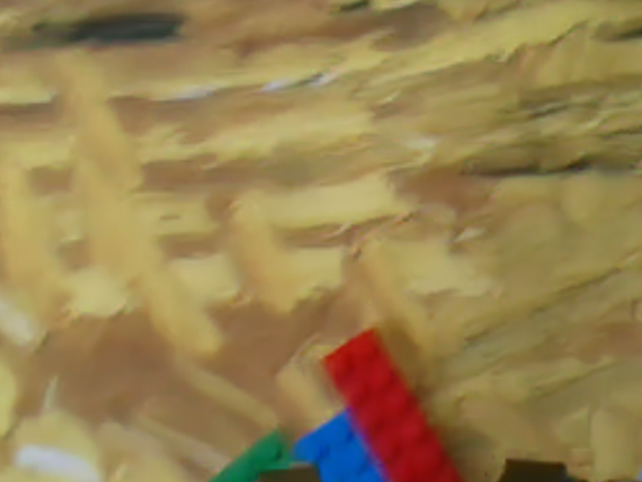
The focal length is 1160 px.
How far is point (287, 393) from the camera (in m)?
0.304
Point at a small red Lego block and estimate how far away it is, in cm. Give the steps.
Location: (385, 411)
Endpoints: (366, 446), (422, 413)
Span in the image = √((422 − 366)² + (446 − 413)²) = 65 px
Real span ≈ 1.6 cm
Distance = focal length × real span / span in the image = 1160 × 1.6 / 65 = 28.6 cm
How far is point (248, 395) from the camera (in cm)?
30.4
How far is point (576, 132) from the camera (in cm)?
30.9
